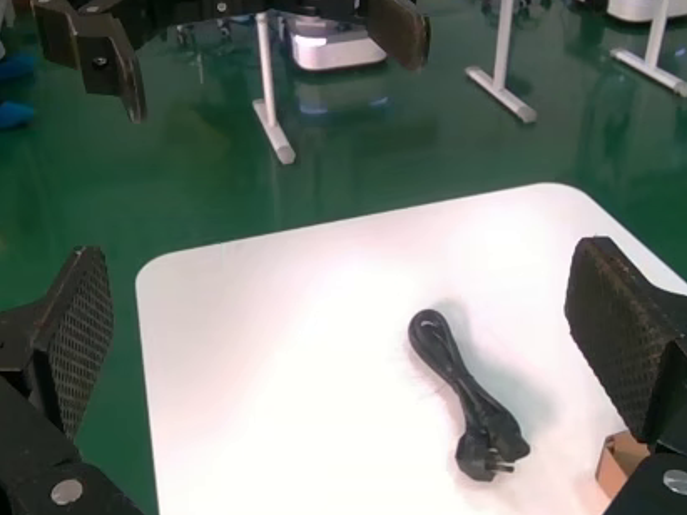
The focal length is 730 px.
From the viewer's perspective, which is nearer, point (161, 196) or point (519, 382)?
point (519, 382)

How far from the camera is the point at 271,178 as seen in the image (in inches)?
100.33

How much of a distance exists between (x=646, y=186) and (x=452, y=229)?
178.1 cm

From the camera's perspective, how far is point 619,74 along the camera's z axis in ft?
10.506

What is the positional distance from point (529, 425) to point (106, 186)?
212.6 cm

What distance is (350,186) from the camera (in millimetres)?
2503

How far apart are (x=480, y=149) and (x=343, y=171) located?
520mm

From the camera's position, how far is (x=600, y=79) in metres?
3.164

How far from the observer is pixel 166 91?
3146 mm

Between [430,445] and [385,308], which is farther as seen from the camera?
[385,308]

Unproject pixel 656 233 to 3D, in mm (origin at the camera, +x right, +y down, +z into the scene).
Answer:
(933, -75, 2252)

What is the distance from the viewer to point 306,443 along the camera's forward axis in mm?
652

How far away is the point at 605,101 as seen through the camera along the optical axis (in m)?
2.983

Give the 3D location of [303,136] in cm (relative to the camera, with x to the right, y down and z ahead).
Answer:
(-15.8, -46.7, 278.3)

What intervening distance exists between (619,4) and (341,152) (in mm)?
1781

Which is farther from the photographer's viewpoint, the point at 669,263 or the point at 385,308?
the point at 669,263

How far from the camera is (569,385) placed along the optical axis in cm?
71.4
